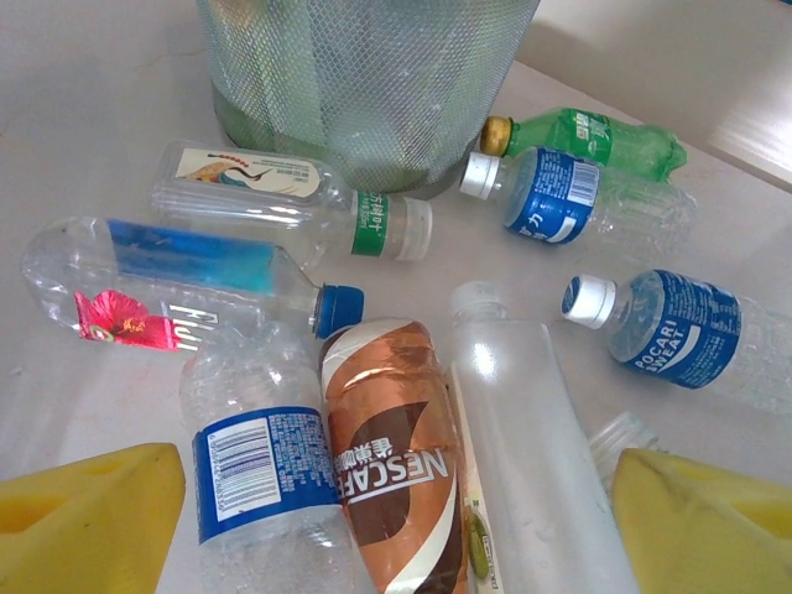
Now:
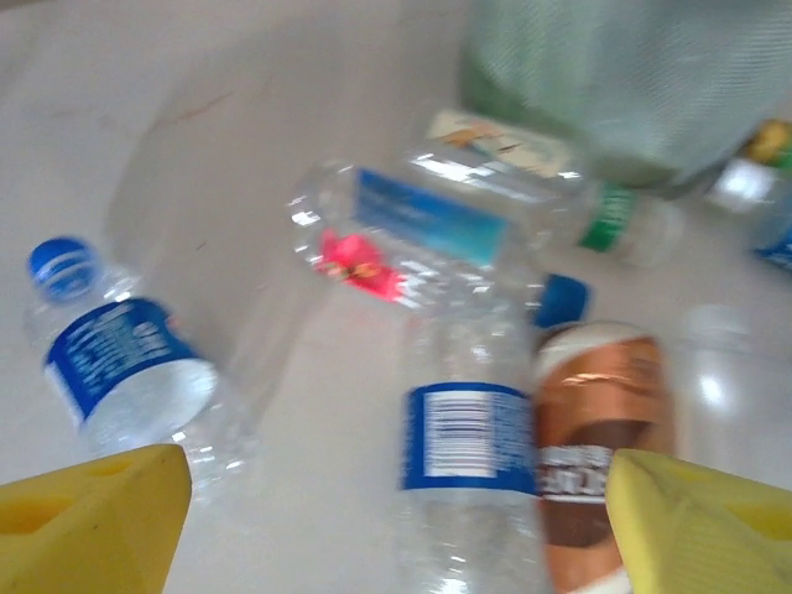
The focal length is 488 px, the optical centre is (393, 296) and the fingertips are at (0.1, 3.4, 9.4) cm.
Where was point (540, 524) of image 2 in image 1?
[349, 530]
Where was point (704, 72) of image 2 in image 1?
[419, 83]
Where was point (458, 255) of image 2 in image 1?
[226, 288]
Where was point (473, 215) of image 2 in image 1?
[237, 246]
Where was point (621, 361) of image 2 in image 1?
[387, 354]
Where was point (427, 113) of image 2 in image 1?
[171, 153]
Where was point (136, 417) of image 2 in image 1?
out of view
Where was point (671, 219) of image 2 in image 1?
[426, 214]
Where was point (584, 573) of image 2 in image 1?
[397, 562]
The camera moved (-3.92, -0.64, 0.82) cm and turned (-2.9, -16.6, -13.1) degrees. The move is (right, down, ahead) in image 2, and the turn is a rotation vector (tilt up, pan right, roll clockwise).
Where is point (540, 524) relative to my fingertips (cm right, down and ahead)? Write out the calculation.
Same point in image 1: (349, 530)
Lens distortion: small
With the camera's turn undone = (349, 530) rotated by (2.9, 16.6, 13.1) degrees = (441, 501)
Shift in x = 441 − 540 = -99 px
Pixels from centre = 441 − 393 = 48 px
Depth = (focal length × move right − pixels from centre × move ahead) / shift = (488 × (-3.92) − 48 × 0.82) / (-99) = (-1912.96 − 39.36) / (-99) = -1952.32 / (-99) = 19.7 cm
Right of the camera = (x − centre x) × depth / focal length = (540 − 393) × 19.7 / 488 = 5.9 cm
Down from the camera = (y − centre y) × depth / focal length = (524 − 296) × 19.7 / 488 = 9.2 cm
From the fingertips = (right, down, depth) − fingertips = (5.9, 9.2, 19.7) − (0.1, 3.4, 9.4) = (5.8, 5.8, 10.3) cm
Between the fingers? no
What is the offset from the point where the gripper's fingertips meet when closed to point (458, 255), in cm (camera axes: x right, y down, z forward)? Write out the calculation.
Same point in image 1: (226, 288)
Lens distortion: small
With the camera's turn undone = (226, 288) rotated by (2.9, 16.6, 13.1) degrees = (381, 244)
Shift in x = 381 − 458 = -77 px
Pixels from centre = 381 − 393 = -12 px
Depth = (focal length × move right − pixels from centre × move ahead) / shift = (488 × (-3.92) − (-12) × 0.82) / (-77) = (-1912.96 − (-9.84)) / (-77) = -1903.12 / (-77) = 24.7 cm
Right of the camera = (x − centre x) × depth / focal length = (458 − 393) × 24.7 / 488 = 3.3 cm
Down from the camera = (y − centre y) × depth / focal length = (255 − 296) × 24.7 / 488 = -2.1 cm
From the fingertips = (right, down, depth) − fingertips = (3.3, -2.1, 24.7) − (0.1, 3.4, 9.4) = (3.2, -5.5, 15.3) cm
Between the fingers? no
